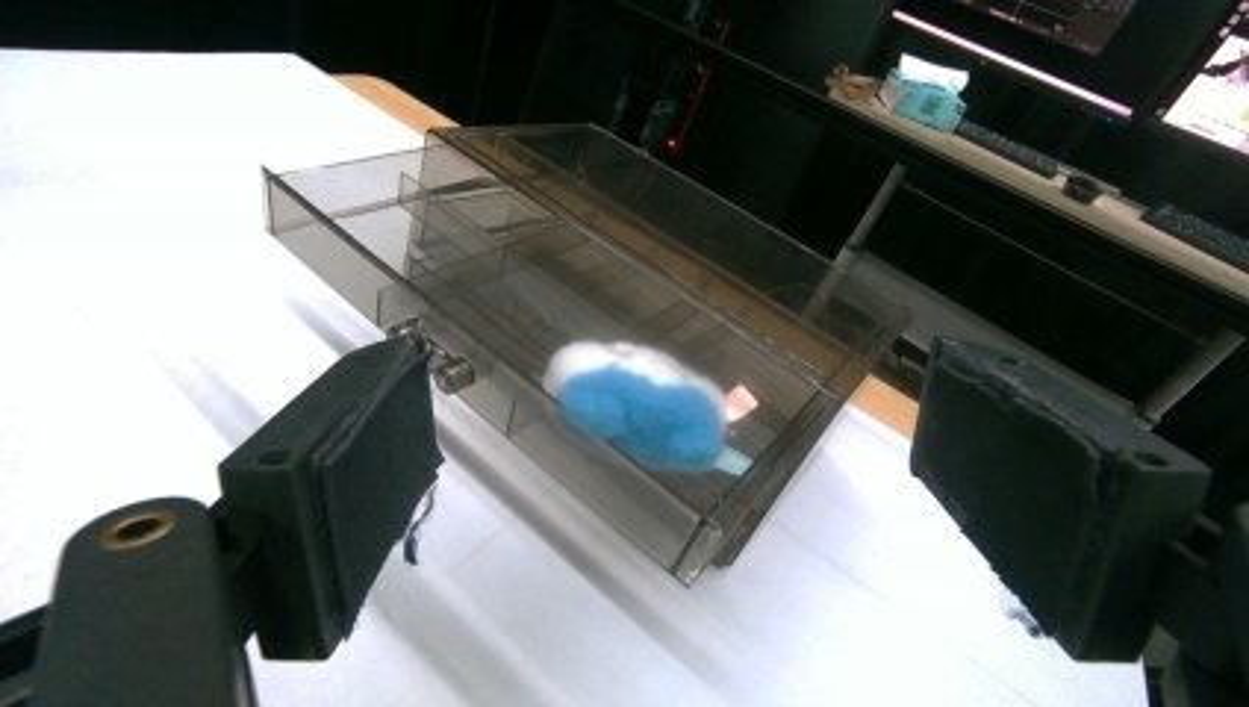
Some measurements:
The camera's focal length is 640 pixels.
Work out how far the plush toy at pixel x=634, y=399 is from the box at pixel x=522, y=234.
A: 2.7 in
B: 5.1 in
B: 5.1 in
What is the longest dimension of the plush toy?
A: 3.5 in
B: 2.5 in
B: 2.5 in
Need depth of the plush toy from the camera.
A: 5.3 in
B: 7.7 in
B: 7.7 in
